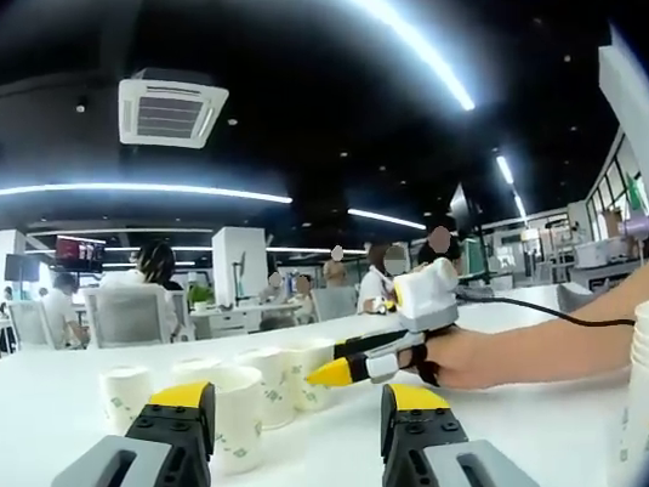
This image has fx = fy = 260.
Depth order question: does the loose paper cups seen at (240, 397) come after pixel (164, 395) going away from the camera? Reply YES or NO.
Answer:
YES.
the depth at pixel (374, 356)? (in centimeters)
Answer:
23.9 centimeters.
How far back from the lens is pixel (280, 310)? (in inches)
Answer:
137.1 inches.
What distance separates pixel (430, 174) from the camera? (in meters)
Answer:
3.936 meters.
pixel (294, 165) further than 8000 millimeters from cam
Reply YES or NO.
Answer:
NO.
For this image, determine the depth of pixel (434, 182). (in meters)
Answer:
4.231 meters.
